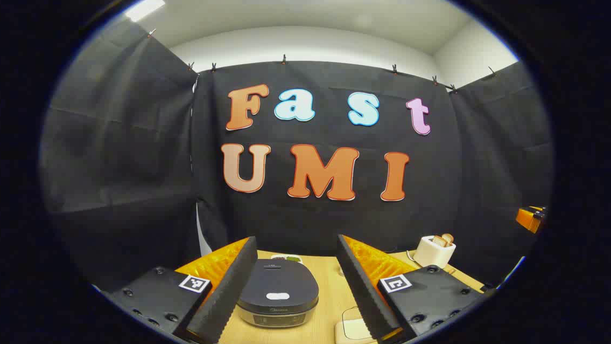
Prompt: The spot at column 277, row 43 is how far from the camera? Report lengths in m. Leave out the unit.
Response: 0.937

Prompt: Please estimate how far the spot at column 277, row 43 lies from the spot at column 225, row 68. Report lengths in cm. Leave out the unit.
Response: 44.9

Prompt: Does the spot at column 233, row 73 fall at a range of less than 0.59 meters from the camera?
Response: no

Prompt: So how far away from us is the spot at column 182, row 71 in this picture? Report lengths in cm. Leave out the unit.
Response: 72.6

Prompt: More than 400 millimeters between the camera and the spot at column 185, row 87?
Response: yes

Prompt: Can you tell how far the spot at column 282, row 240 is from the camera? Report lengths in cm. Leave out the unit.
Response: 91.3

